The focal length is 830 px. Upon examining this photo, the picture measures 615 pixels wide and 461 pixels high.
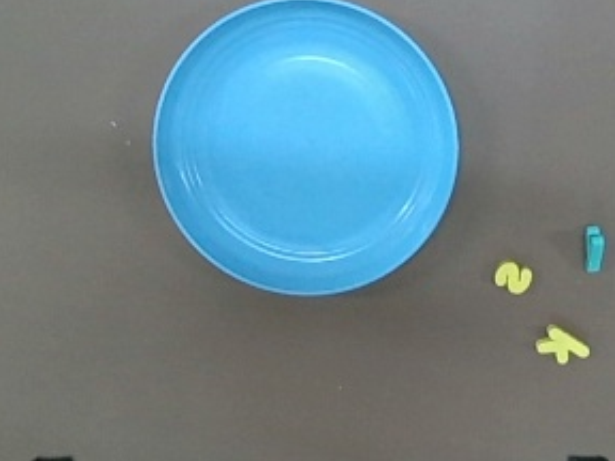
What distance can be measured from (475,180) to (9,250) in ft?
1.083

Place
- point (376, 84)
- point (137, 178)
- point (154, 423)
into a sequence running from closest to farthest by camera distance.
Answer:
point (376, 84), point (137, 178), point (154, 423)

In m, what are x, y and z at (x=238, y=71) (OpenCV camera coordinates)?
(-0.045, -0.105, 0.546)

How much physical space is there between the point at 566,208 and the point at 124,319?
1.056 ft

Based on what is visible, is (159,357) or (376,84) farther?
(159,357)

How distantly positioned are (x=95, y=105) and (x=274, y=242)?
0.153 m

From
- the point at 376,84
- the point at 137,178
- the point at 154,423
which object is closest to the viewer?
the point at 376,84

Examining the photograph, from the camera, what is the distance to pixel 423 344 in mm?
595

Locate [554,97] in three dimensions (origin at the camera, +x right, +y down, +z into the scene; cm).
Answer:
(16.6, -9.0, 54.0)

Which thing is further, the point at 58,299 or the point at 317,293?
the point at 58,299

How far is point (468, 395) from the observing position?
60.3cm

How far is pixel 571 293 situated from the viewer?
0.576m

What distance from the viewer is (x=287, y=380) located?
0.612 metres

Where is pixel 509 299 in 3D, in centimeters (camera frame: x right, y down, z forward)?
(14.3, 4.9, 58.1)

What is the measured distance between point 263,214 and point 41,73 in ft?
0.582

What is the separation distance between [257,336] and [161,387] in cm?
8.2

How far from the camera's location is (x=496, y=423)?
1.993 ft

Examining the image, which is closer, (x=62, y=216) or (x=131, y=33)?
(x=131, y=33)

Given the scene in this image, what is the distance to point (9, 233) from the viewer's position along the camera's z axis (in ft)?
1.970

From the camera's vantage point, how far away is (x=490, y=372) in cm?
59.7

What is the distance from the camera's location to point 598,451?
0.607m

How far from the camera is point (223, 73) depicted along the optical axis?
54.5cm

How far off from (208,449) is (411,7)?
0.352 meters
